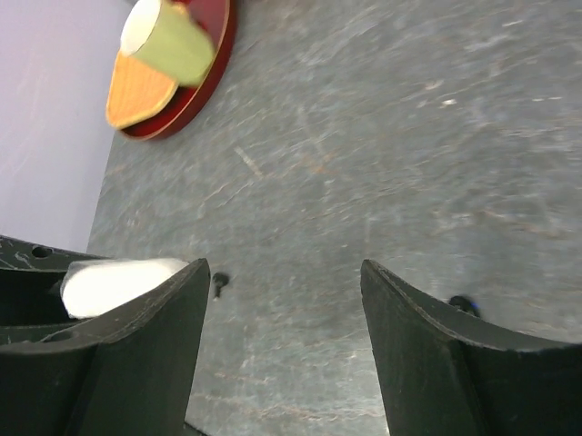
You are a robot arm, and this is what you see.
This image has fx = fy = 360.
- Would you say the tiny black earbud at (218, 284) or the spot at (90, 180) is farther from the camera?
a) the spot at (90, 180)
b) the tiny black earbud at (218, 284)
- a
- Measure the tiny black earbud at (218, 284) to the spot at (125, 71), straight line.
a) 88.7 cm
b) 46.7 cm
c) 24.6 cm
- b
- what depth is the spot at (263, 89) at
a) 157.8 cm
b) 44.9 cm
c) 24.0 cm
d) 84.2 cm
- b
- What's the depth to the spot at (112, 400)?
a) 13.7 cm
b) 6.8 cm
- b
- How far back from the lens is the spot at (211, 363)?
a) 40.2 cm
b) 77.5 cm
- a
